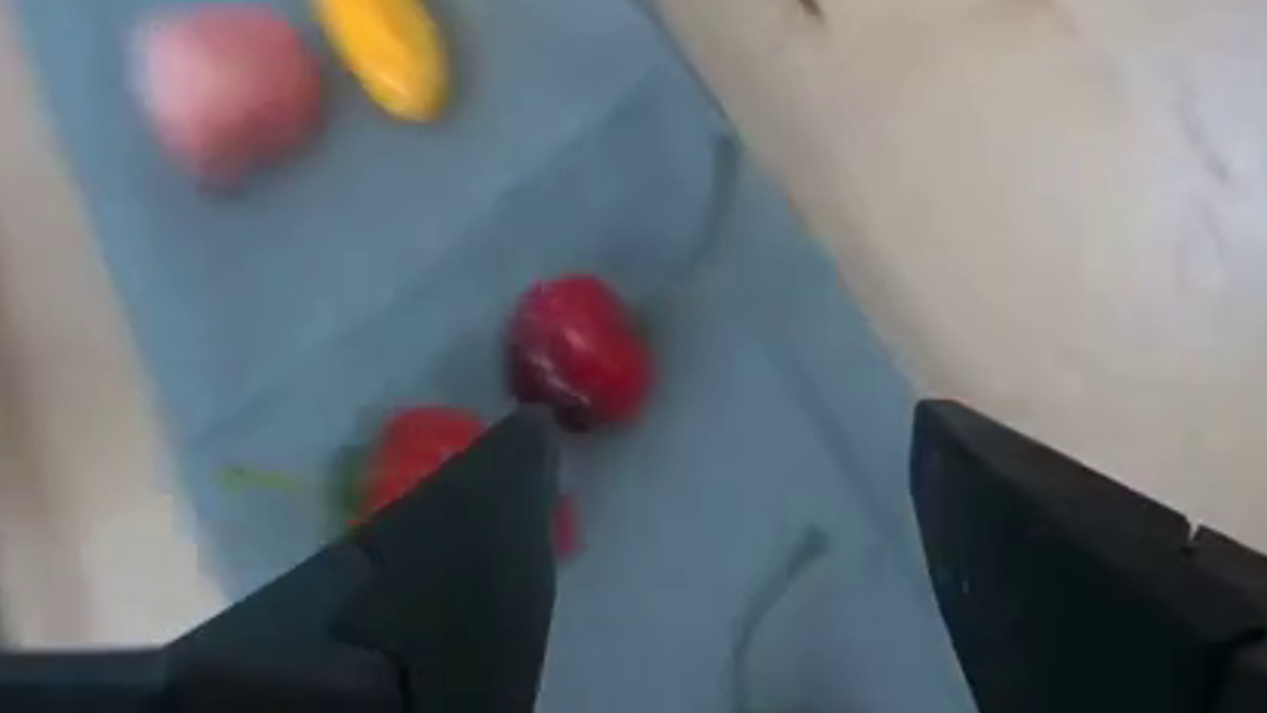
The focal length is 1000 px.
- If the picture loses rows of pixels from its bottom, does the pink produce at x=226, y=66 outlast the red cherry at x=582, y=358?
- yes
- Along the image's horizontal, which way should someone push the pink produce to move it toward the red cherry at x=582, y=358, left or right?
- right
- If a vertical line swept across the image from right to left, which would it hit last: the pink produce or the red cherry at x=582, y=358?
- the pink produce
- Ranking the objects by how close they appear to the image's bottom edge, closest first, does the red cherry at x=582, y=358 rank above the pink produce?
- yes
